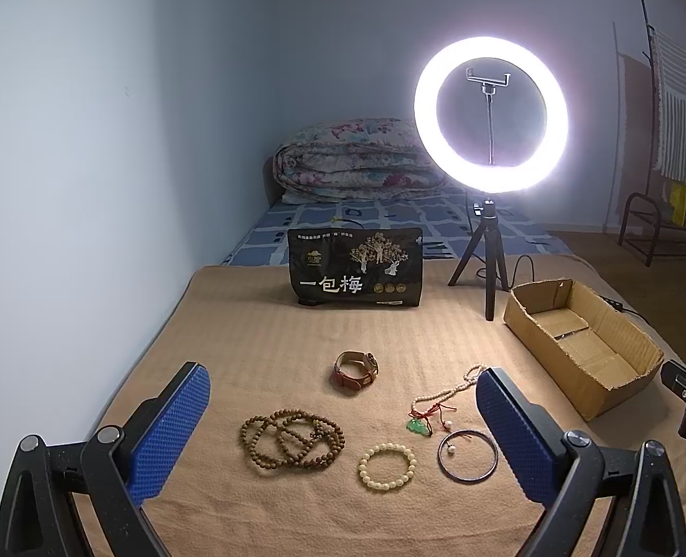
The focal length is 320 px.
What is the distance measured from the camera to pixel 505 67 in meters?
0.376

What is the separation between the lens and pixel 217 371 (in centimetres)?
44.1

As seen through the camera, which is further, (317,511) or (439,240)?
(439,240)

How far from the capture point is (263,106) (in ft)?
3.832

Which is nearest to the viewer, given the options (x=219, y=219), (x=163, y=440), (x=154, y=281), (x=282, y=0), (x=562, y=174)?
(x=163, y=440)

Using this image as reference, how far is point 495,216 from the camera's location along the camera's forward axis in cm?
50.8

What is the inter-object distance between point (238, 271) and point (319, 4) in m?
1.488

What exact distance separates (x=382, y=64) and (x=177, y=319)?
1.518m

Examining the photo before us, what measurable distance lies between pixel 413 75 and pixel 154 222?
4.798ft

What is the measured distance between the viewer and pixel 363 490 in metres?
0.278

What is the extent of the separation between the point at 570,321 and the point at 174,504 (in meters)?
0.653

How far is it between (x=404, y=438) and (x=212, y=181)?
2.453ft

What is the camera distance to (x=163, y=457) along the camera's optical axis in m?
0.071

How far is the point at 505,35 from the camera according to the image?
124.3 centimetres

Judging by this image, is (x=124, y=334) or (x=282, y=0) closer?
(x=124, y=334)

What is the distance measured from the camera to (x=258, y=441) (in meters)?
0.335

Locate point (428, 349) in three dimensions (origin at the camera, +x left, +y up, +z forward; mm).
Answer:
(-128, -107, 469)

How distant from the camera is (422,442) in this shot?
1.064 feet

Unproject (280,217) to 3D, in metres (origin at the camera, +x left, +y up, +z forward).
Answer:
(0.228, 0.224, 1.153)

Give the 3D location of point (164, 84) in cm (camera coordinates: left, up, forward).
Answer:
(36.6, 39.9, 50.3)

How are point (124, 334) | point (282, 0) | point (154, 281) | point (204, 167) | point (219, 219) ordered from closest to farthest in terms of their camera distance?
1. point (124, 334)
2. point (154, 281)
3. point (204, 167)
4. point (219, 219)
5. point (282, 0)

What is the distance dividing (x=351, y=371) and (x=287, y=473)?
0.587 ft

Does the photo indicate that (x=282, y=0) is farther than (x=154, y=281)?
Yes
